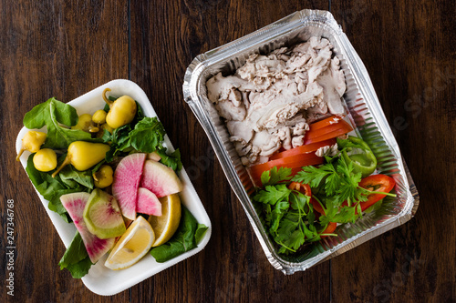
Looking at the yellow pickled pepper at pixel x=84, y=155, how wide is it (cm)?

3 centimeters

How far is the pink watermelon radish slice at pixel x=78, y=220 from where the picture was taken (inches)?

17 inches

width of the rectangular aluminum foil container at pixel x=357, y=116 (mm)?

165 millimeters

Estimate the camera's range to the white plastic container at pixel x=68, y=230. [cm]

45 centimeters

